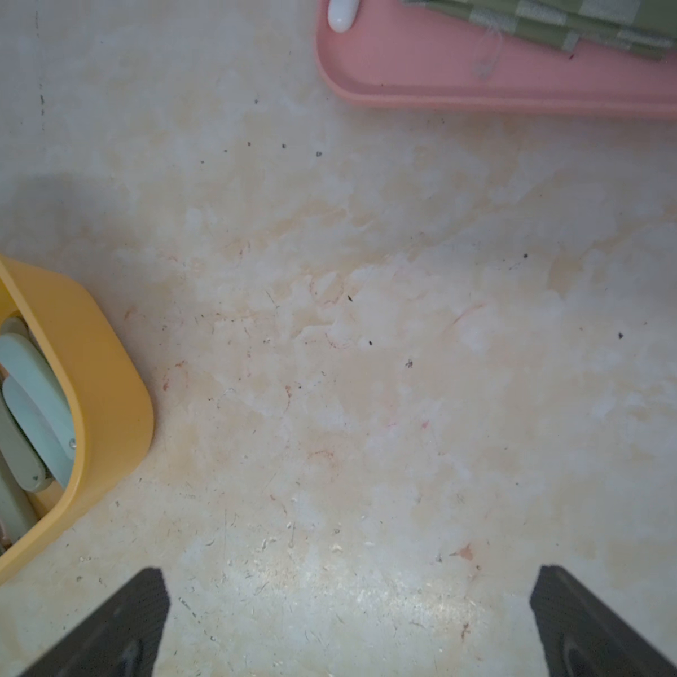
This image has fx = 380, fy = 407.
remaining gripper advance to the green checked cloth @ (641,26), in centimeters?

roughly 15.4cm

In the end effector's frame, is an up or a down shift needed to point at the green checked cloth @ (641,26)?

up

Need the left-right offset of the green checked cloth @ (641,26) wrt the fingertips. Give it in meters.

right: 0.128m

